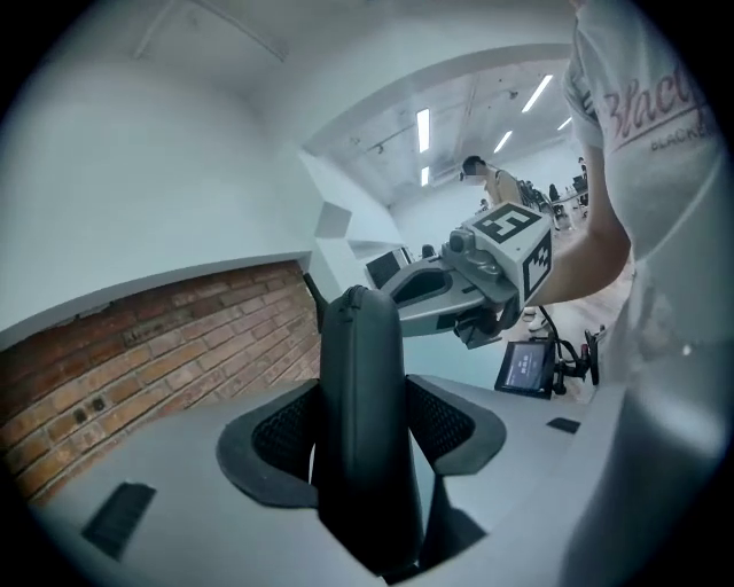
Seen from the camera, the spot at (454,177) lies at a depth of 421.0 centimetres.
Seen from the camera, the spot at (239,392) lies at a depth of 51.1 centimetres.
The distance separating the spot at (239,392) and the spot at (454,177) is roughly 618.3 centimetres.
